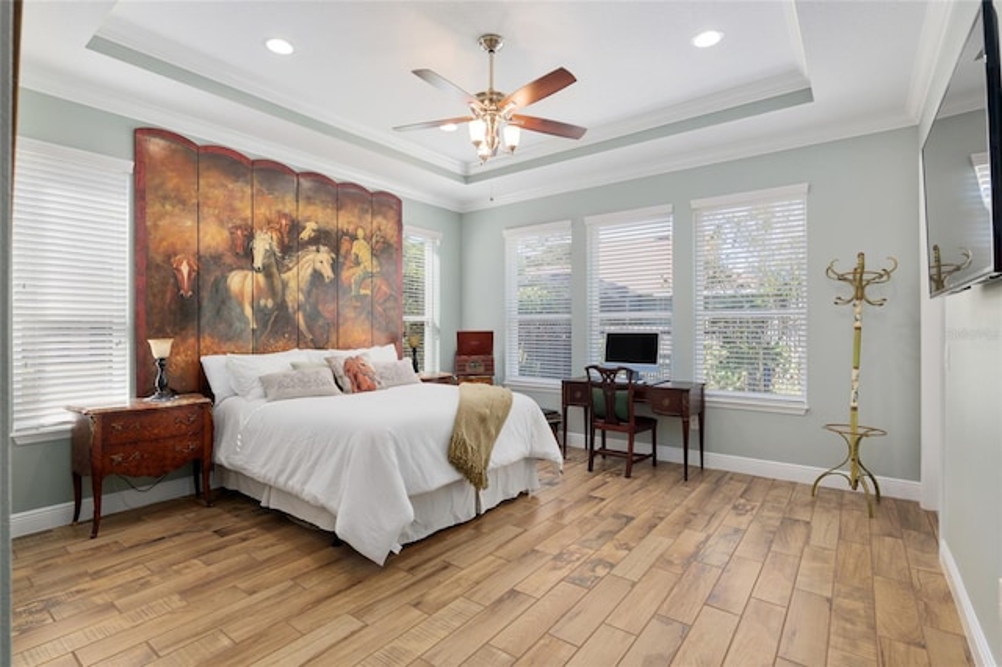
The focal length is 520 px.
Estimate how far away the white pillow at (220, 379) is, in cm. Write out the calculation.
Edge pixels: (210, 355), (220, 402)
Actual size: about 36.9 cm
Apparent size = sqrt((220 - 210)^2 + (402 - 355)^2) = 48 px
Distance from the camera = focal length * actual size / apparent size = 520 * 36.9 / 48 = 399.8 cm
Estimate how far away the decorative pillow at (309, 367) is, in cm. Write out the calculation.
Edge pixels: (290, 363), (330, 367)
Actual size: about 32.5 cm
Apparent size = sqrt((330 - 290)^2 + (367 - 363)^2) = 40 px
Distance from the camera = focal length * actual size / apparent size = 520 * 32.5 / 40 = 422.5 cm
